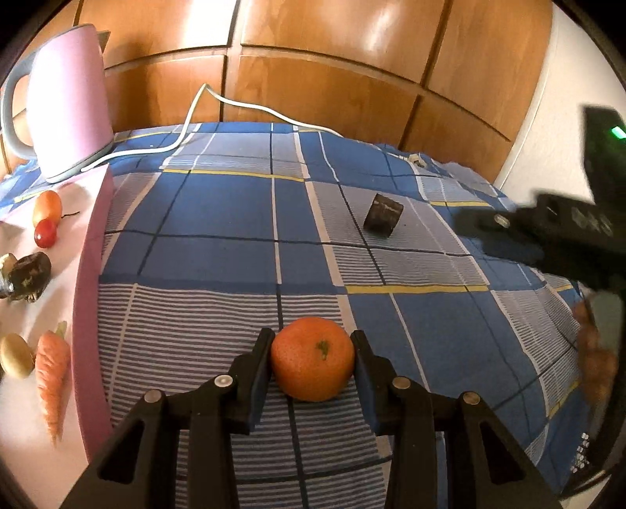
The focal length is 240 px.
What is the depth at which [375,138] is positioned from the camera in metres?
0.44

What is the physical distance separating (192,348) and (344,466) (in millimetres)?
92

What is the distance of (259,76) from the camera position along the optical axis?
0.32 meters

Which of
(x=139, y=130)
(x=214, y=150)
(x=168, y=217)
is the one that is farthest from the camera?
(x=139, y=130)

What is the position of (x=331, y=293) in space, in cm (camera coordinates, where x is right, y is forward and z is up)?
(1.3, 15.3, -1.3)

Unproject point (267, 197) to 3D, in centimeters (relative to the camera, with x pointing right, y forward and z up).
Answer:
(-4.1, 21.4, 7.0)

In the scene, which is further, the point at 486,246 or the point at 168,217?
the point at 168,217

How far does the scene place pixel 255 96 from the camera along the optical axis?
343 millimetres

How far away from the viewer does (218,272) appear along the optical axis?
0.14 m

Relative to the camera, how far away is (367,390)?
7.3 cm

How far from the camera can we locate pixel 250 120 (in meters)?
0.37

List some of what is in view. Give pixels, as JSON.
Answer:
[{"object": "pink electric kettle", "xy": [69, 106]}]

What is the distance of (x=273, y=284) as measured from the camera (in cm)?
14.8

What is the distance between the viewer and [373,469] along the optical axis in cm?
8.0

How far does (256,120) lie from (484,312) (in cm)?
45.5

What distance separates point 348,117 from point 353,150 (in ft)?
0.48

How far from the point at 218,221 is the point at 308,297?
96 millimetres

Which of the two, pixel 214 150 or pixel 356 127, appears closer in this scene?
pixel 214 150
